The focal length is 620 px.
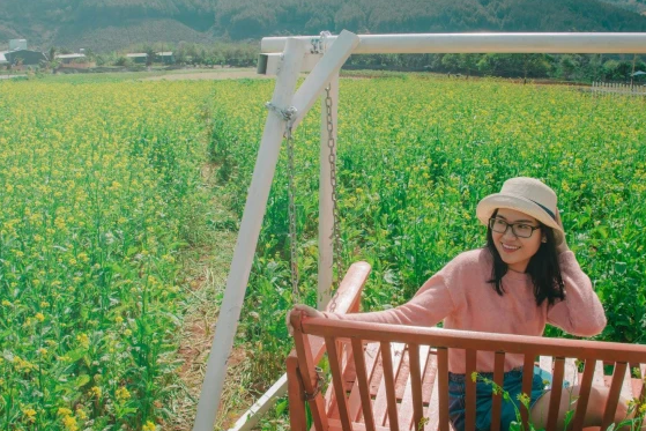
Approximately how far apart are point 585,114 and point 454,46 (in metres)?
12.9

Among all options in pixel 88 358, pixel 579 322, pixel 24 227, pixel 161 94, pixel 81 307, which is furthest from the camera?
pixel 161 94

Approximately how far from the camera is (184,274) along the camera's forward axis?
5795 mm

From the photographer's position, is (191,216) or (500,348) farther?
(191,216)

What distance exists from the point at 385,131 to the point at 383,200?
471 centimetres

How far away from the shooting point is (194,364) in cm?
435

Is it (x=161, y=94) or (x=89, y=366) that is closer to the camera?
(x=89, y=366)

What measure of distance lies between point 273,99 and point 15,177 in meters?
5.57

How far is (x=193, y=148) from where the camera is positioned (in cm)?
1050

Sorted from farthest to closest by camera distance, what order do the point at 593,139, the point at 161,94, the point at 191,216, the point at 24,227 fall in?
1. the point at 161,94
2. the point at 593,139
3. the point at 191,216
4. the point at 24,227

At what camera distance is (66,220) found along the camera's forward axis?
212 inches

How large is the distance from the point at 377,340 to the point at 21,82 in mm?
35101

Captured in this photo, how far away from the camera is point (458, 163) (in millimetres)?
7635

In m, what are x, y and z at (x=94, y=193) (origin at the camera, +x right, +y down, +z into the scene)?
(-2.33, -0.23, 6.50)

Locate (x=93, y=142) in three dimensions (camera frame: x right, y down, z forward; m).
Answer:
(-3.67, -1.18, 10.14)

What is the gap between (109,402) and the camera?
356cm

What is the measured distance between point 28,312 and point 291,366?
238 cm

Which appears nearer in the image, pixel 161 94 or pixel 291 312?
pixel 291 312

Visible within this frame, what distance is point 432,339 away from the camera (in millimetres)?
2118

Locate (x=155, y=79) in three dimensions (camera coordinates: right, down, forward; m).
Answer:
(-11.09, -9.10, 41.54)

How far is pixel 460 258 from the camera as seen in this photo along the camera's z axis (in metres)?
2.65

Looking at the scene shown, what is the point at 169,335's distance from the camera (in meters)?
4.64

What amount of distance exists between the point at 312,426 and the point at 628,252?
9.65ft
